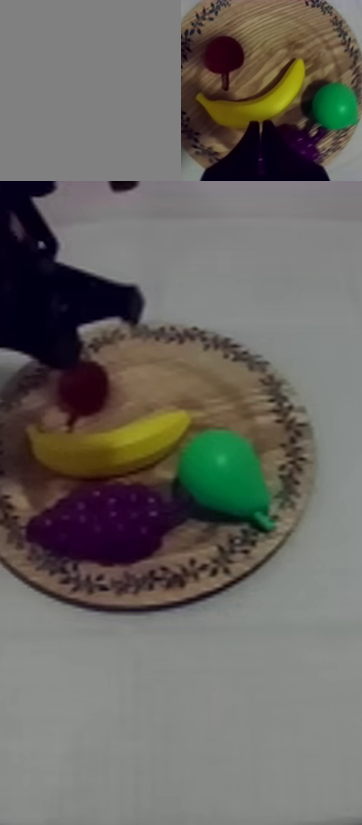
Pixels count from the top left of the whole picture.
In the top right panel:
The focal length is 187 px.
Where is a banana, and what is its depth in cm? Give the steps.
Pixel: (255, 103)
Endpoints: (209, 115), (302, 82)
Apparent span = √((302 - 209)² + (115 - 82)²) = 99 px
True span ≈ 13.6 cm
Depth = focal length · true span / apparent span = 187 · 13.6 / 99 = 25.7 cm
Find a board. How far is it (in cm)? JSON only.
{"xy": [264, 44], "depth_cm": 27.0}
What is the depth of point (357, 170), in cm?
32.1
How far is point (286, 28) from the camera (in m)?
0.272
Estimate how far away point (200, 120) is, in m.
0.263
